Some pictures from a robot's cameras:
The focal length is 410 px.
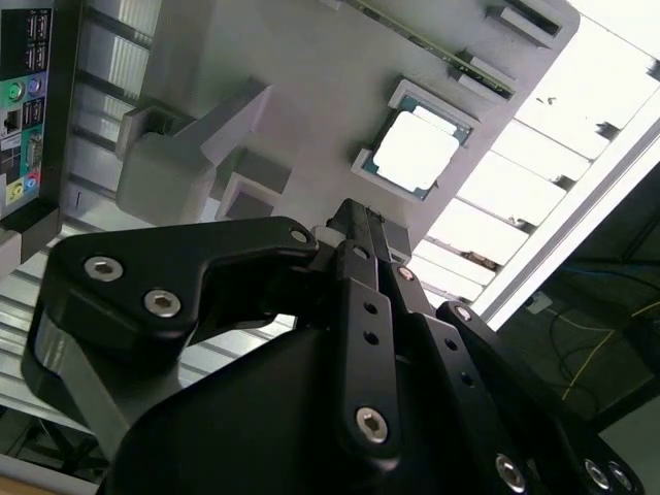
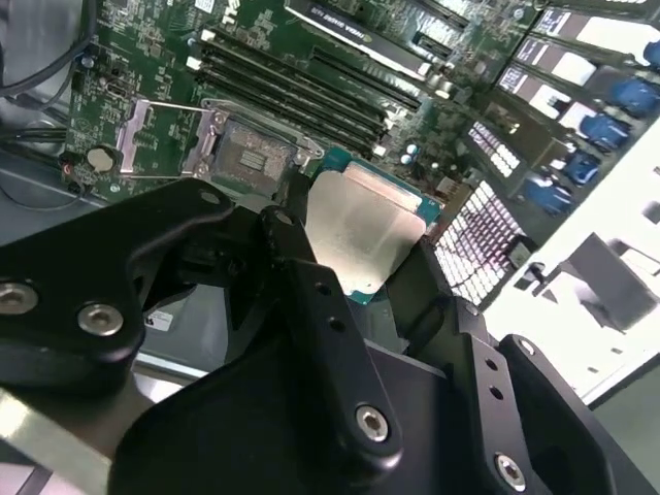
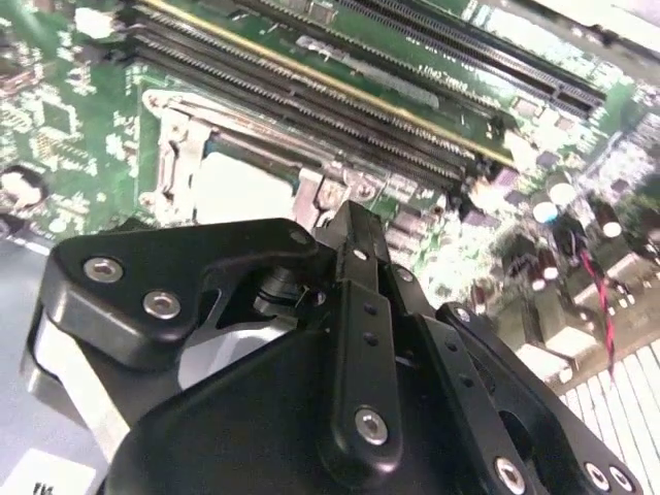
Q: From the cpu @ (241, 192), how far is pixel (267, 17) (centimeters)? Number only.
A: 7.2
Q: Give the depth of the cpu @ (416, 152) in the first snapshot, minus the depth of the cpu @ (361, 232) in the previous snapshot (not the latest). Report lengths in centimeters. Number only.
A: 11.2
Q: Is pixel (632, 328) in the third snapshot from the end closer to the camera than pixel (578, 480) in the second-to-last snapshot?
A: No
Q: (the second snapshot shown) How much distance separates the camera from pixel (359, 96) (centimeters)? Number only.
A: 31.3
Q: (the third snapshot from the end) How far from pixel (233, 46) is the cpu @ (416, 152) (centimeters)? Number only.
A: 12.8
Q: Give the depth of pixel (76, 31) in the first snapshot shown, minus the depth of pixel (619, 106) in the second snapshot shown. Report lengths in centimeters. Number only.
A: 3.6
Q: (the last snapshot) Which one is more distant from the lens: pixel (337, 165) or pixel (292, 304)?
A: pixel (337, 165)
